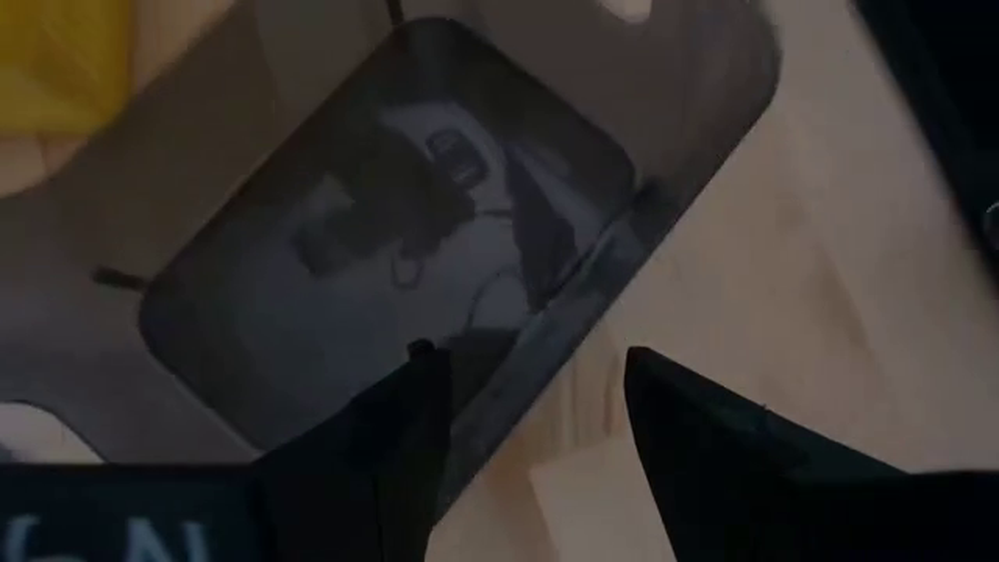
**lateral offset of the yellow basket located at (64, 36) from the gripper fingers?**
15.8 cm left

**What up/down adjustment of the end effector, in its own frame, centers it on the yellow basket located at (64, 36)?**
7.7 cm up

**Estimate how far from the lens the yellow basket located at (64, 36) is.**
16.8 cm

